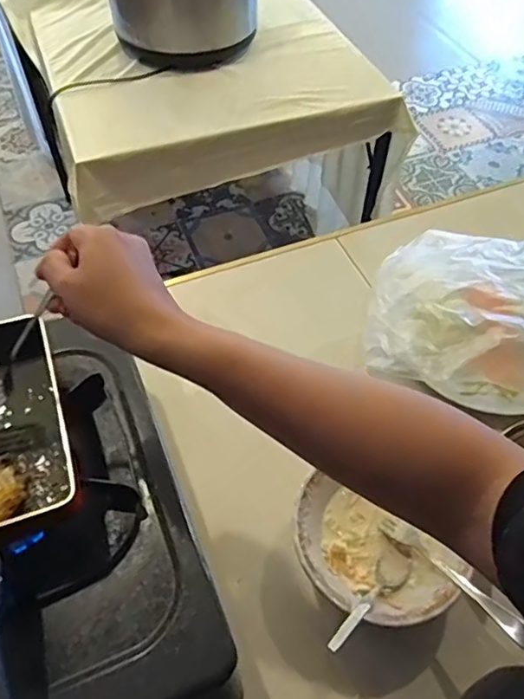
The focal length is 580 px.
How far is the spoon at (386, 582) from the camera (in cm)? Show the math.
Edges: (395, 548), (334, 653)
True span parallel to the image plane ~ 10.7 cm
Apparent span = sqrt((395 - 334)**2 + (653 - 548)**2) = 121 px
Distance from the camera = focal length * true span / apparent span = 580 * 10.7 / 121 = 51.3 cm
